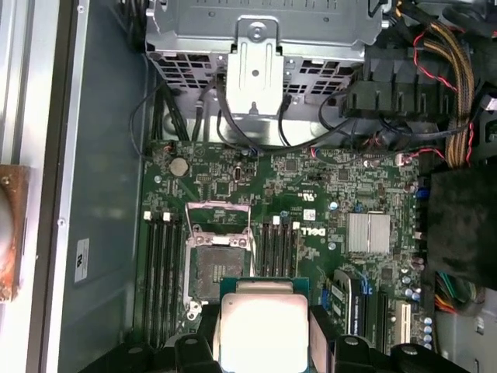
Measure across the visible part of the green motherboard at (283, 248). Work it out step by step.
True size ≈ 29.9 cm
Opposite edges: (138, 243), (413, 253)
Size in the image = √((413 − 138)² + (253 − 243)²) = 275 px
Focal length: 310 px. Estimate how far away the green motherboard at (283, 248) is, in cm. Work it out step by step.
Depth = focal length × true size ÷ size in the image = 310 × 29.9 ÷ 275 = 33.7 cm
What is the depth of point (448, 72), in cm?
26.3
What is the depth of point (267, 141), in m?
0.36
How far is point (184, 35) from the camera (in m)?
0.27
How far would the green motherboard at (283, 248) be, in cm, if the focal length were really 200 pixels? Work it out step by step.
Depth = focal length × true size ÷ size in the image = 200 × 29.9 ÷ 275 = 21.7 cm
